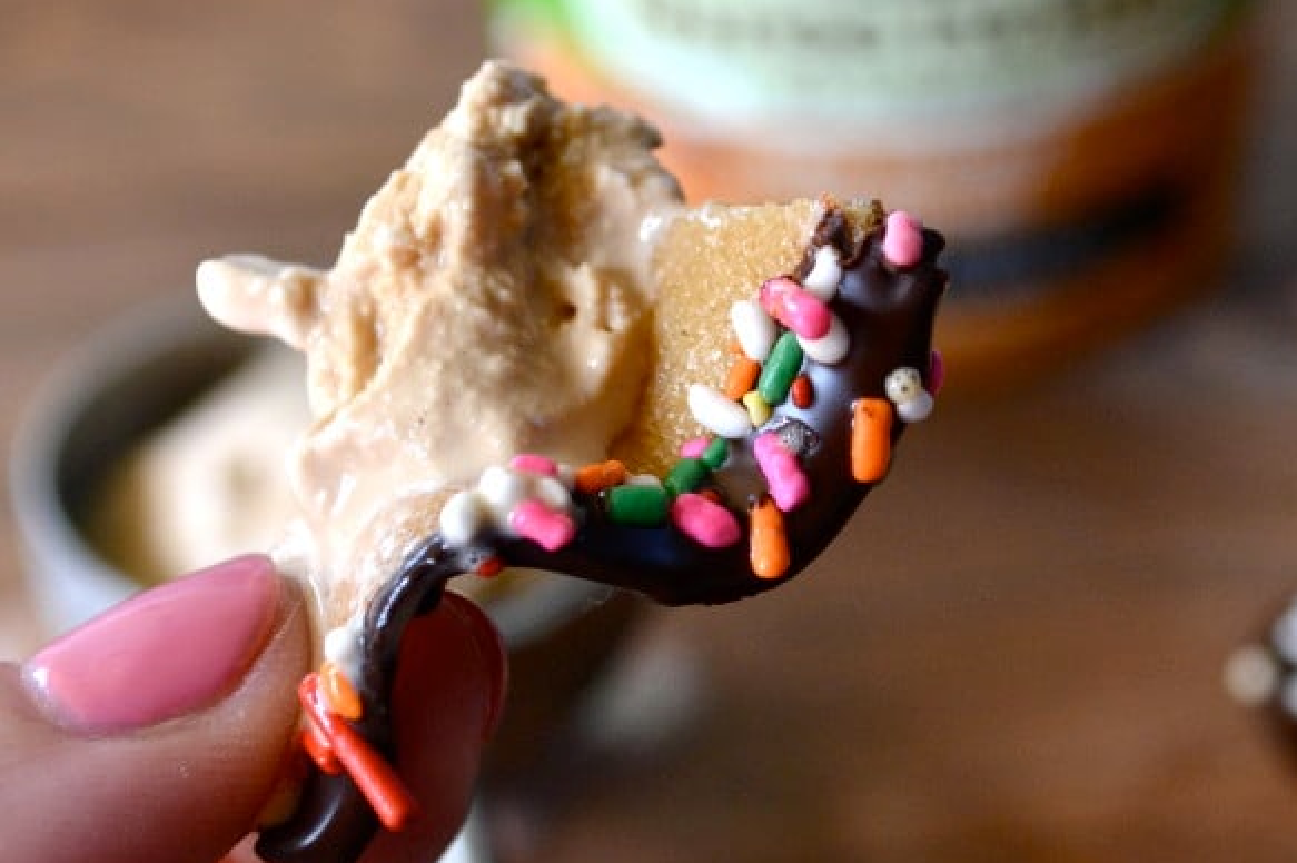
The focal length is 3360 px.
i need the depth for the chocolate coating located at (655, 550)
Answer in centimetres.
roughly 16.6 centimeters

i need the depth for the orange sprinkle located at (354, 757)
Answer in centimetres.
roughly 17.1 centimeters

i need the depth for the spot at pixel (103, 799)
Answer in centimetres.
roughly 17.5 centimeters

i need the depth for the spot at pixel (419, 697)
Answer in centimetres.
roughly 18.5 centimeters

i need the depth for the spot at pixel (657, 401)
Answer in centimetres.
roughly 17.7 centimeters

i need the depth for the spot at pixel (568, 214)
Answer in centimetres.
roughly 18.1 centimeters

